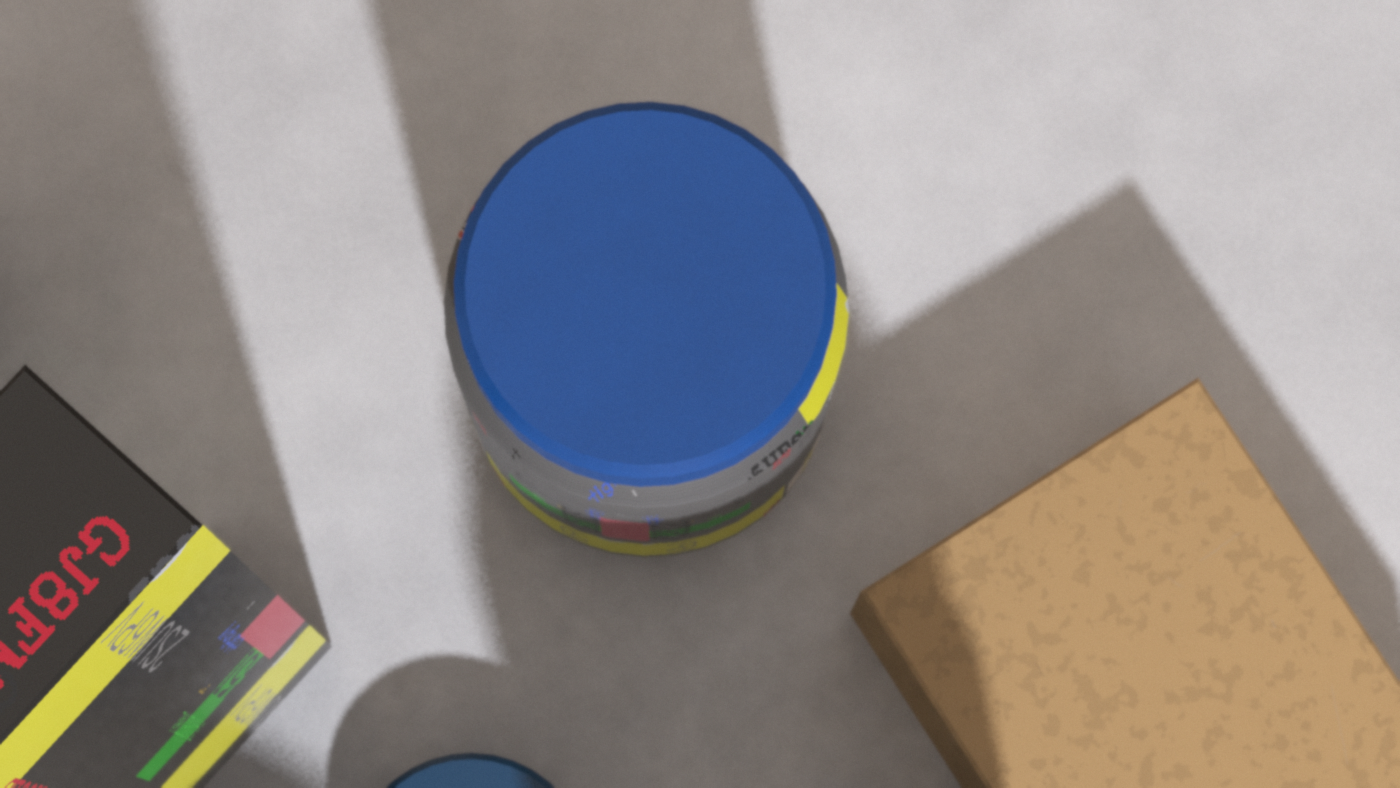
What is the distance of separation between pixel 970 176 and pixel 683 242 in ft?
0.404

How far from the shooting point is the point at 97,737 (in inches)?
22.62

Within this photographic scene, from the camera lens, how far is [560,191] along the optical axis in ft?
2.054

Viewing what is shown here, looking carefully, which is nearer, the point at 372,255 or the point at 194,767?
the point at 194,767

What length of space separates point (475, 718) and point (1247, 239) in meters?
0.180

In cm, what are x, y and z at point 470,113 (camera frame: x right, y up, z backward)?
(-4.6, 5.6, -73.4)

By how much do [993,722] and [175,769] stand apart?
14.9 cm

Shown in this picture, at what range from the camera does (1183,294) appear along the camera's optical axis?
72.9cm

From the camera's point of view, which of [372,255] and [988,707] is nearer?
[988,707]

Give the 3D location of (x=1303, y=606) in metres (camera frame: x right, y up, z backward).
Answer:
(0.111, -0.039, -0.675)

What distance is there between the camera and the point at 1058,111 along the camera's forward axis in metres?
0.735

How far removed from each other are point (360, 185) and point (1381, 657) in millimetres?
220

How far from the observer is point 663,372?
24.46 inches

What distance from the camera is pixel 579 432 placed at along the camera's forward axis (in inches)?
24.39

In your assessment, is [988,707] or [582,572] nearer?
[988,707]

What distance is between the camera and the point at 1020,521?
0.677 metres

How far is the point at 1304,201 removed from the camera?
2.402 ft
